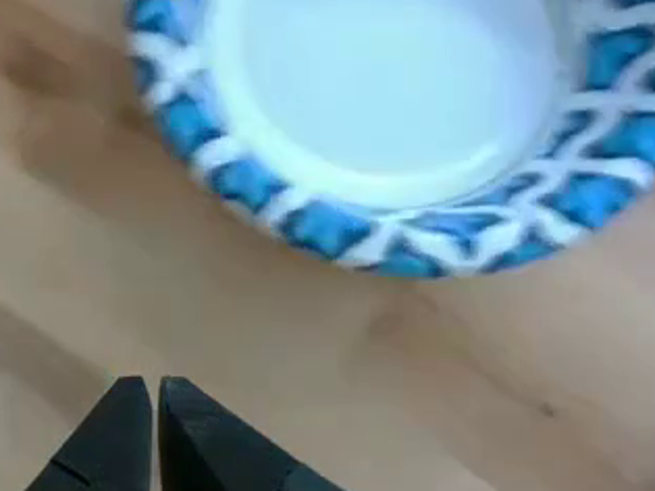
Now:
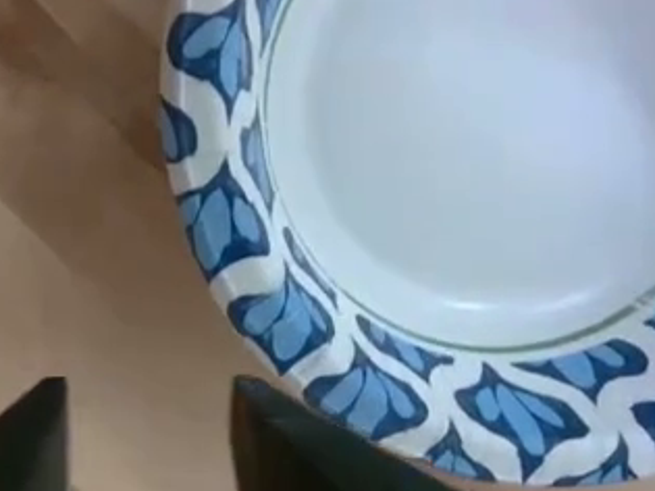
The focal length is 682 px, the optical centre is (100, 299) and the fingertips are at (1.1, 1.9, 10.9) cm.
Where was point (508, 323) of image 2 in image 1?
[443, 182]
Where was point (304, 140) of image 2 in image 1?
[249, 95]
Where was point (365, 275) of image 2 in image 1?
[329, 176]
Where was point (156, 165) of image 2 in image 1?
[150, 137]
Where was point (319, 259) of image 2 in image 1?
[285, 168]
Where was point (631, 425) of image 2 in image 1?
[538, 210]
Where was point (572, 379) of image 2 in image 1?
[492, 201]
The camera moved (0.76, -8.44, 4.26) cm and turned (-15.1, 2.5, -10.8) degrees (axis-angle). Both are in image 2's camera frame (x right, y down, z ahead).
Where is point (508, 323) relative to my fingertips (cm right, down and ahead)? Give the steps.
Same point in image 1: (443, 182)
Lens distortion: small
Corrected for the turn = (443, 182) rotated by (15.1, -2.5, 10.8) degrees = (463, 59)
Disparity in y = 59 - 323 = -264 px
Pixels from centre = 59 - 299 = -240 px
Depth = (focal length × move down - pixels from centre × move ahead) / disparity = (682 × (-8.44) - (-240) × 4.26) / (-264) = (-5756.08 - (-1022.4)) / (-264) = -4733.68 / (-264) = 17.9 cm
Right of the camera = (x - centre x) × depth / focal length = (508 - 100) × 17.9 / 682 = 10.7 cm
Down from the camera = (y - centre y) × depth / focal length = (323 - 299) × 17.9 / 682 = 0.6 cm
From the fingertips = (right, down, depth) - fingertips = (10.7, 0.6, 17.9) - (1.1, 1.9, 10.9) = (9.6, -1.3, 7.0) cm
Would the fingertips close on that exact spot? no
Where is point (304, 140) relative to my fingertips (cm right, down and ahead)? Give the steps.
Same point in image 1: (249, 95)
Lens distortion: small
Corrected for the turn = (249, 95) rotated by (15.1, -2.5, 10.8) degrees = (291, -84)
Disparity in y = -84 - 140 = -224 px
Pixels from centre = -84 - 299 = -383 px
Depth = (focal length × move down - pixels from centre × move ahead) / disparity = (682 × (-8.44) - (-383) × 4.26) / (-224) = (-5756.08 - (-1631.58)) / (-224) = -4124.5 / (-224) = 18.4 cm
Right of the camera = (x - centre x) × depth / focal length = (304 - 100) × 18.4 / 682 = 5.5 cm
Down from the camera = (y - centre y) × depth / focal length = (140 - 299) × 18.4 / 682 = -4.3 cm
From the fingertips = (right, down, depth) - fingertips = (5.5, -4.3, 18.4) - (1.1, 1.9, 10.9) = (4.4, -6.2, 7.5) cm
Would the fingertips close on that exact spot? no
